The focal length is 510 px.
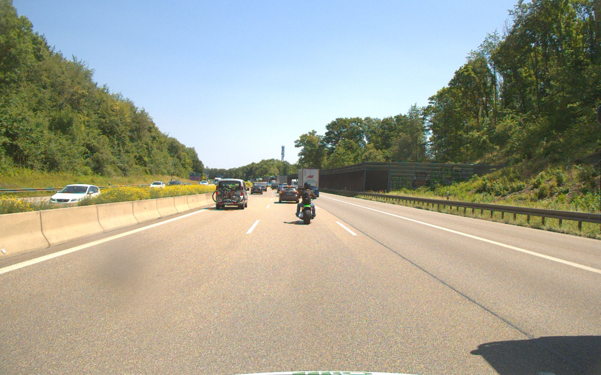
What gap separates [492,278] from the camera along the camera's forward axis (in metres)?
8.76

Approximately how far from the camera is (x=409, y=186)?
223ft

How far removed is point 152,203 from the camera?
21.4m

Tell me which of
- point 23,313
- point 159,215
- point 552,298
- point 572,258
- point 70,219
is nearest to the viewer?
point 23,313

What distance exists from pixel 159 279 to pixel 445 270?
5249 mm

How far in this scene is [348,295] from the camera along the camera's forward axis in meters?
7.24

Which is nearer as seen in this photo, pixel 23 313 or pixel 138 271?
pixel 23 313

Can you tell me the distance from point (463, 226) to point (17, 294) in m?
17.0

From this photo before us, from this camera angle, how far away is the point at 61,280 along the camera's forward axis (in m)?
8.09

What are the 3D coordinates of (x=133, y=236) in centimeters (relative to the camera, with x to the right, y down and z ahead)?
(-513, 148, 1511)

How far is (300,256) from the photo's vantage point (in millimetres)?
11099

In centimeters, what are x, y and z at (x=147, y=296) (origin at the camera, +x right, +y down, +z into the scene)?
(-220, 149, 704)

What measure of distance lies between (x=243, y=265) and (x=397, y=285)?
10.5ft

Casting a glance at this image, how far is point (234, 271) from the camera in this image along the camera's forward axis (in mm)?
9117

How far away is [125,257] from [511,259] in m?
8.44

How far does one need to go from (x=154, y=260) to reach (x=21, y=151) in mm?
62019

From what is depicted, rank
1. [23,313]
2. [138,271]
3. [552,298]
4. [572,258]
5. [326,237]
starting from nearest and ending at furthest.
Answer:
[23,313]
[552,298]
[138,271]
[572,258]
[326,237]

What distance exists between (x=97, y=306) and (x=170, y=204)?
18.7m

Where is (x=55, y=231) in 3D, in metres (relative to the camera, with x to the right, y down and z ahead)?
(-6.14, 1.10, 12.43)

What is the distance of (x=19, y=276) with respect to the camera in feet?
27.6

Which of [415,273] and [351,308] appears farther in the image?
[415,273]

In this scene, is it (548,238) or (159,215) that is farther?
(159,215)

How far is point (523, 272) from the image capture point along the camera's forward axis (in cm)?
950
